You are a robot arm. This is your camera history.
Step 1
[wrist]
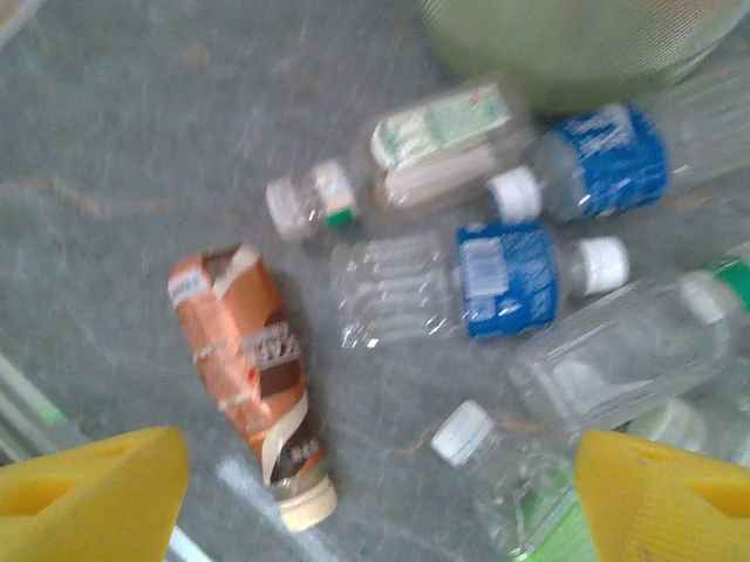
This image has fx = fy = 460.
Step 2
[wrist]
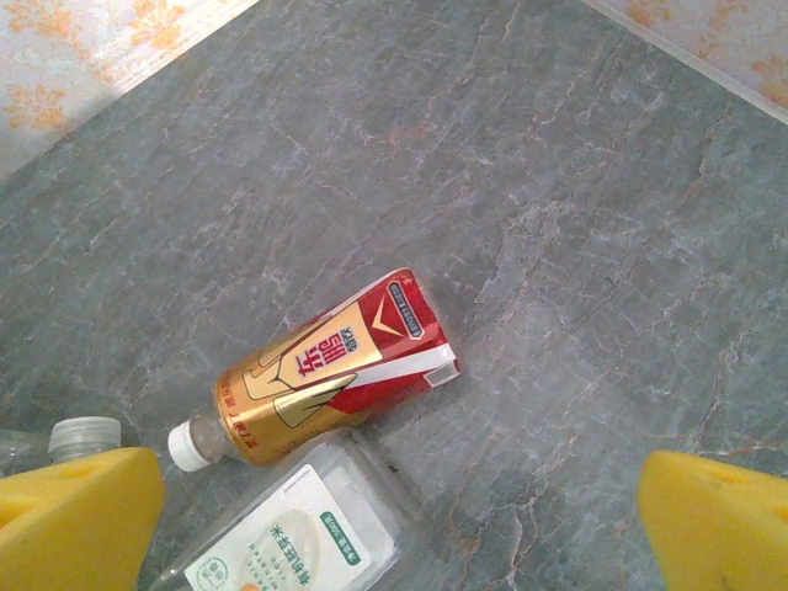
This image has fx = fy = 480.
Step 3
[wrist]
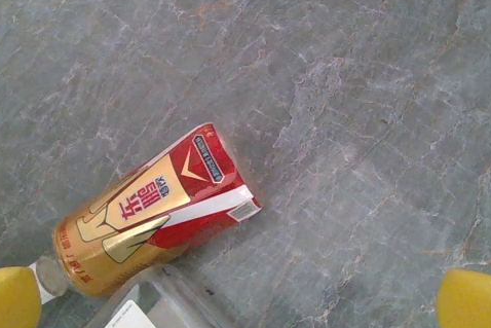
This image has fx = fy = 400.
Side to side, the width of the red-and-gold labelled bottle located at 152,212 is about 6 cm.
